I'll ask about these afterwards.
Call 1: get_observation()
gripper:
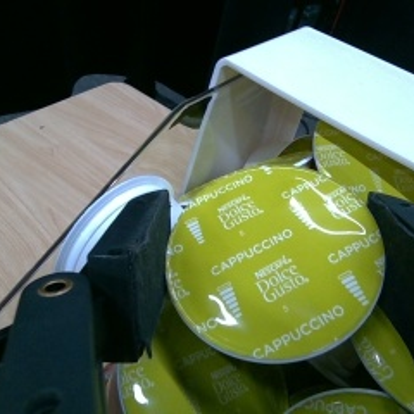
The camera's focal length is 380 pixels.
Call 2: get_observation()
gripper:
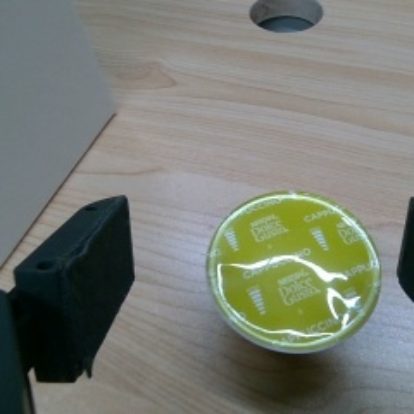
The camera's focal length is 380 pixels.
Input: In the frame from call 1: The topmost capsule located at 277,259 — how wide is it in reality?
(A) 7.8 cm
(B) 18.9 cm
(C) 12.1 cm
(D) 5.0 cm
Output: D
